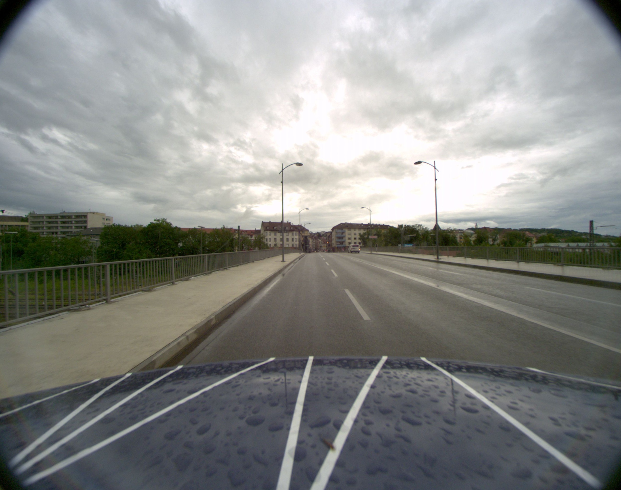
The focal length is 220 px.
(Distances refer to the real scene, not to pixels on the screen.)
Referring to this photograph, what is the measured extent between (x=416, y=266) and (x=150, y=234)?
298 ft

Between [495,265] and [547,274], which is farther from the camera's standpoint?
[495,265]

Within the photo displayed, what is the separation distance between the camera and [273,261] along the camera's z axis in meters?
19.9

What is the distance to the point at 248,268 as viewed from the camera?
14121mm

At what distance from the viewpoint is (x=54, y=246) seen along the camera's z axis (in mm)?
70832

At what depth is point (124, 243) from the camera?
78.8 metres

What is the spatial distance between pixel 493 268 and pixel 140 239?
9737 centimetres

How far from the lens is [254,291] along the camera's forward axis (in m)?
7.51

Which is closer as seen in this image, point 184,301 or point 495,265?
point 184,301

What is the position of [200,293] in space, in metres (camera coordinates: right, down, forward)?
(-3.60, 1.48, 7.04)

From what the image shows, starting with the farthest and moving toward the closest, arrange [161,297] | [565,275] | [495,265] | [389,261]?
[389,261] → [495,265] → [565,275] → [161,297]

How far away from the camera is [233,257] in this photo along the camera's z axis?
13.7 m

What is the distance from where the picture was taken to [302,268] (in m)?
14.9

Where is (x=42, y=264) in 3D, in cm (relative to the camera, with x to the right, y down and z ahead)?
(-8710, 550, 7051)

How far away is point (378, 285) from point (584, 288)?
7.35 metres

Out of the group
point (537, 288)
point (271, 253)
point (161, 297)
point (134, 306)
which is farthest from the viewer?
point (271, 253)

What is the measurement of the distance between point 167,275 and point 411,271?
1157 cm

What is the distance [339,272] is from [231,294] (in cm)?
717

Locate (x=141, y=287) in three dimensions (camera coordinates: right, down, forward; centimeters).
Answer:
(-506, 120, 647)

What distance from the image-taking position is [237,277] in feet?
33.9

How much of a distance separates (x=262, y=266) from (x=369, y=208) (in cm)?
3078

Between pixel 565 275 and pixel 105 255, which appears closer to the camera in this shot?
pixel 565 275

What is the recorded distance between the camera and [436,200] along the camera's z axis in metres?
18.8
